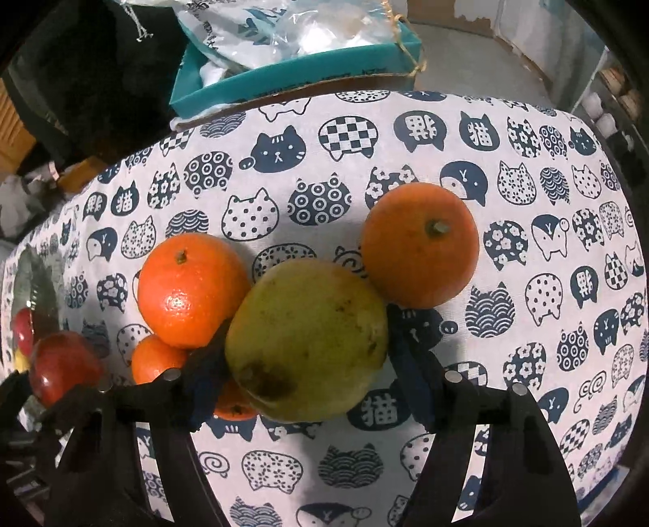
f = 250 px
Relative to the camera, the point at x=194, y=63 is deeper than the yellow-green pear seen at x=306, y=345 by 22cm.
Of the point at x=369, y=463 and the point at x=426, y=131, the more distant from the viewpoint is the point at x=426, y=131.
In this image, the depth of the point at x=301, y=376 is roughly 7cm.
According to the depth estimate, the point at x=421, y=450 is 11cm from the camera.
